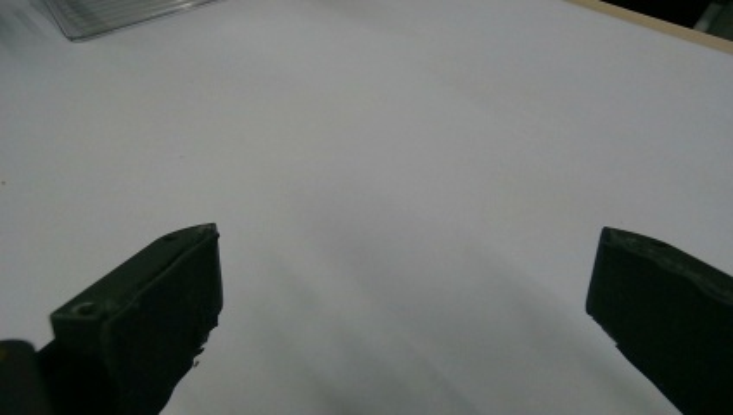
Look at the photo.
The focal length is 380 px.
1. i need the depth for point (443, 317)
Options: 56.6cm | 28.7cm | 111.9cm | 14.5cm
14.5cm
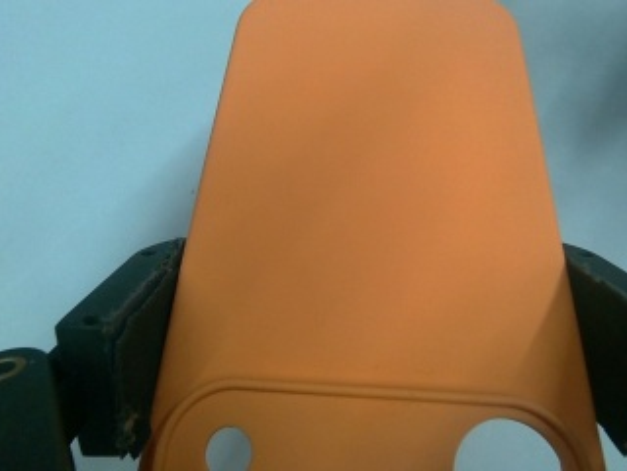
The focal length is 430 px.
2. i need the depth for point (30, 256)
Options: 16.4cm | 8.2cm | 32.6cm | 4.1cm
16.4cm
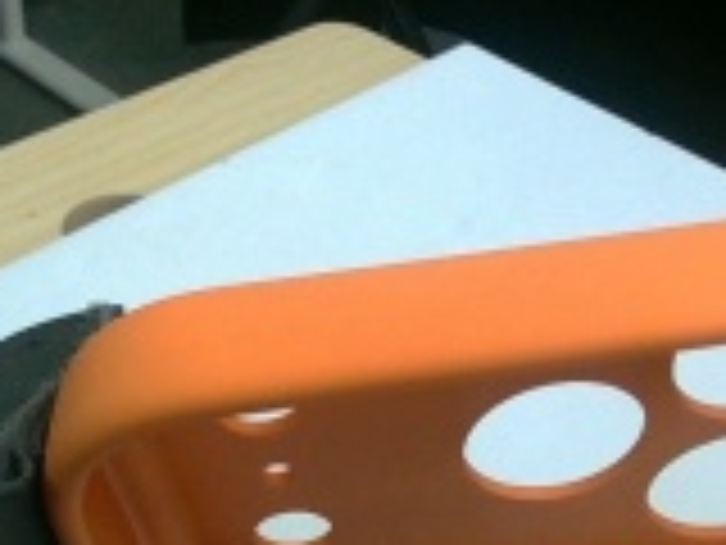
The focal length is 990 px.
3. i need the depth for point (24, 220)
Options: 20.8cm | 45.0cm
45.0cm
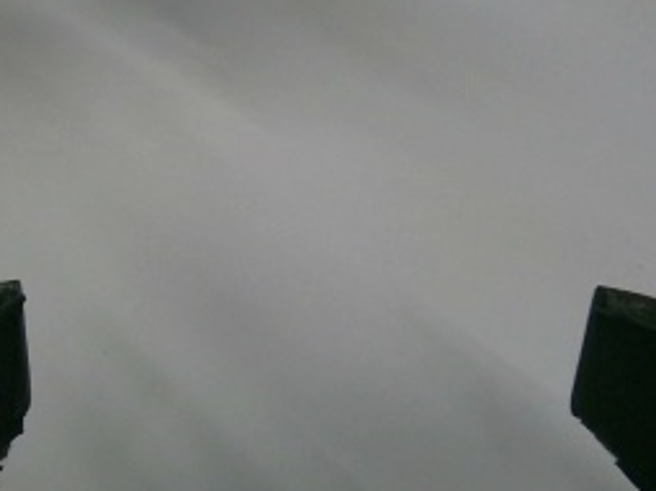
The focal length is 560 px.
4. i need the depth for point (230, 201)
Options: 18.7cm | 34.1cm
18.7cm
